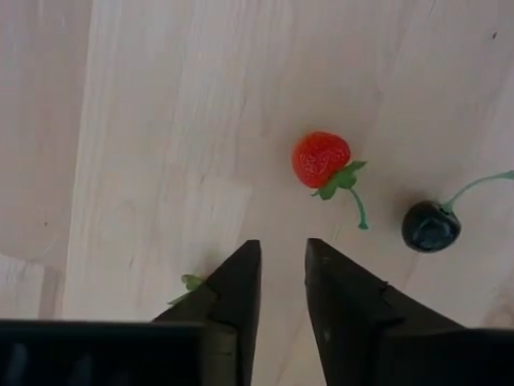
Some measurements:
<question>In this photo, which way should my eyes move to go from the glossy dark cherry @ <432, 226> to the red strawberry @ <324, 173>, left or right?</question>
<answer>left</answer>
<question>Imagine a barrier running down the right edge of the frame. Which would be nearer to it sideways, the red strawberry @ <324, 173> or the glossy dark cherry @ <432, 226>?</question>
<answer>the glossy dark cherry</answer>
